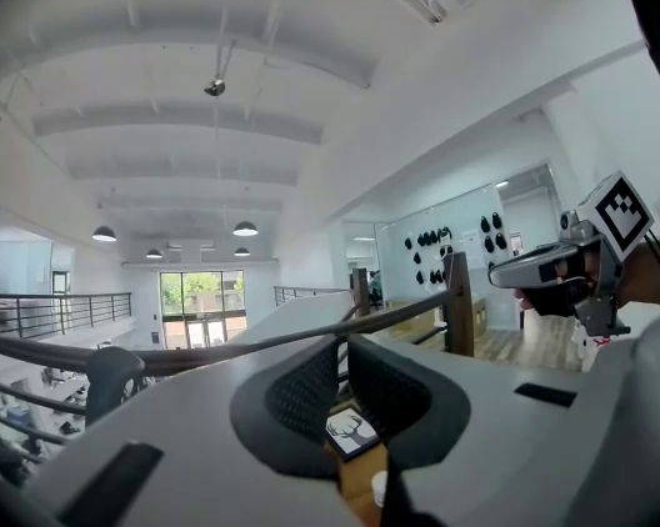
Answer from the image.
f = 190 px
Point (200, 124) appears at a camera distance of 2088 mm.
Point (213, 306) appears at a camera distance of 5850 mm.
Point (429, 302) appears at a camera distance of 1047 mm.
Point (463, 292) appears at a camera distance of 1253 mm.
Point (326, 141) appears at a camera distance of 2783 mm.
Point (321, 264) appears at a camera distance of 3818 mm.
